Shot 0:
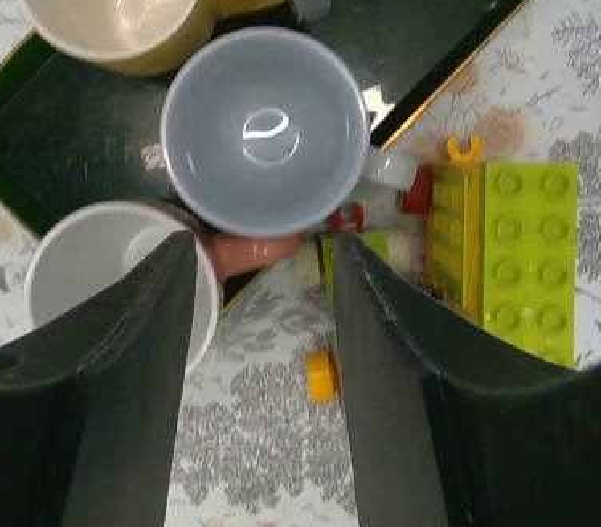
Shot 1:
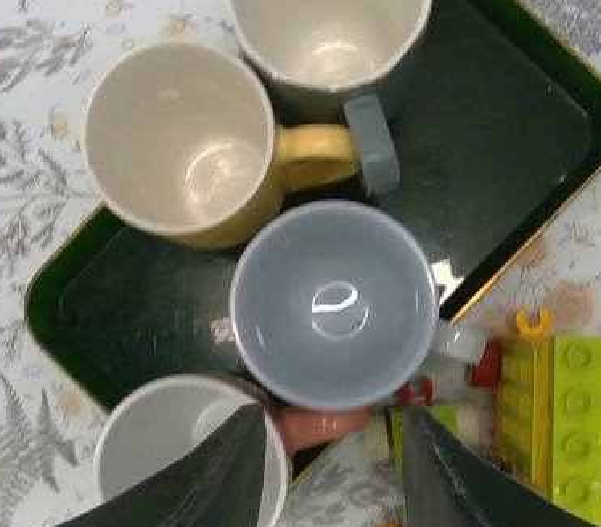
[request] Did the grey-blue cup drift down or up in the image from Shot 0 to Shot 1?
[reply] down
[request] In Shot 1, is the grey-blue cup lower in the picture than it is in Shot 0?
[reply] yes
